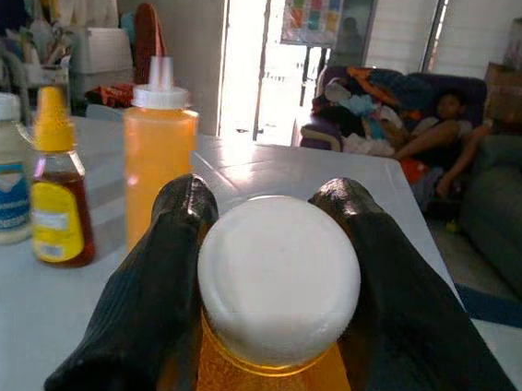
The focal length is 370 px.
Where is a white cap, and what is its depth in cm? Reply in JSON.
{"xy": [278, 276], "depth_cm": 6.3}
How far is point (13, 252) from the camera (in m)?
0.33
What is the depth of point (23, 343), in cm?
24.3
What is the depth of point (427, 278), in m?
0.06
